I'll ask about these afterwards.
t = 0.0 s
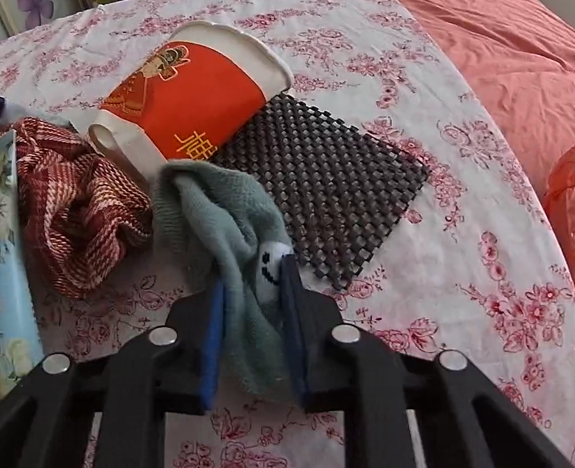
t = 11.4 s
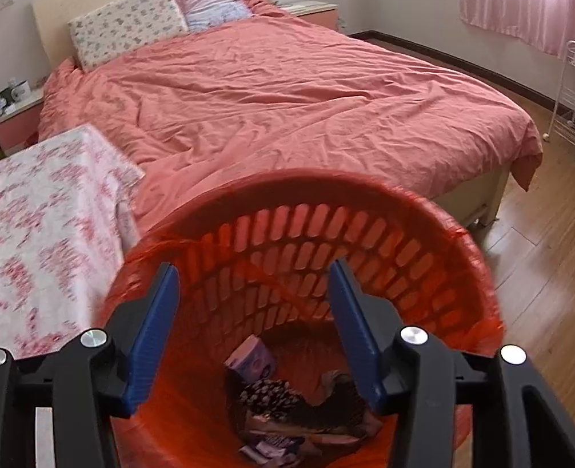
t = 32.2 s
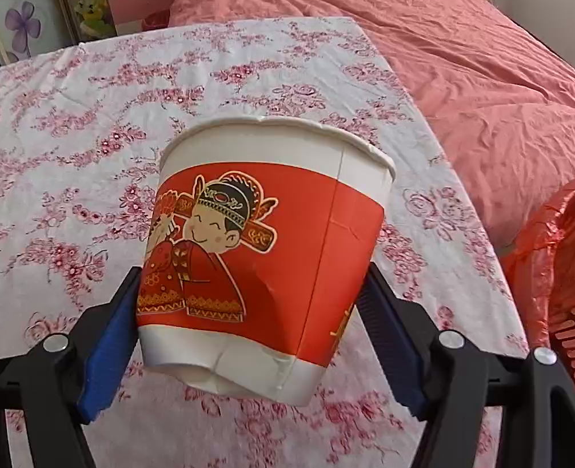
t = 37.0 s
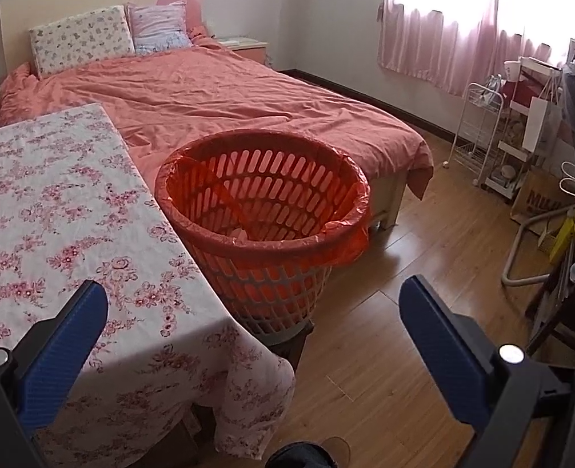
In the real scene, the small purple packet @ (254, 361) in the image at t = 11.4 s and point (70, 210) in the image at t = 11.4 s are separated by 26.8 centimetres, point to point.
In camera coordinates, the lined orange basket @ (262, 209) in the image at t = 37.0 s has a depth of 61.6 centimetres.
